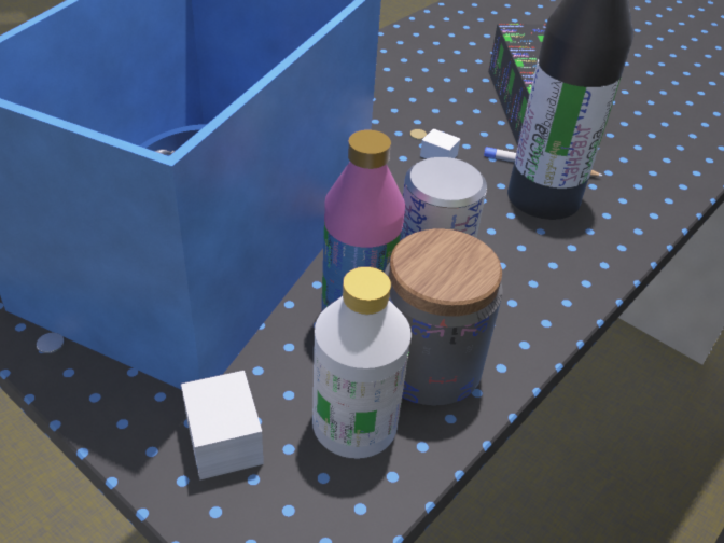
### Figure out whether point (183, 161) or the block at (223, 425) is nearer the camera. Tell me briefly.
Point (183, 161).

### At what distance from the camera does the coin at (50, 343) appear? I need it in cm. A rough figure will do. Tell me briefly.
About 63 centimeters from the camera.

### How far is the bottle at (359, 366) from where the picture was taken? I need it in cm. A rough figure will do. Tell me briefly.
It's about 50 centimeters away.

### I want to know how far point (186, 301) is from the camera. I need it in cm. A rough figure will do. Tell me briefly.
Close to 52 centimeters.

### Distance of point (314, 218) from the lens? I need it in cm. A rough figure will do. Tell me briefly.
Its depth is about 69 centimeters.

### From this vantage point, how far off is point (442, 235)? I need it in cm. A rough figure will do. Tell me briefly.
The camera is 58 centimeters from point (442, 235).

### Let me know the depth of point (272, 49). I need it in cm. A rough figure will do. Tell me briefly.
Looks like 73 centimeters.

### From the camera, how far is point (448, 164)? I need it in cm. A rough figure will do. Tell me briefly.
It's about 63 centimeters away.

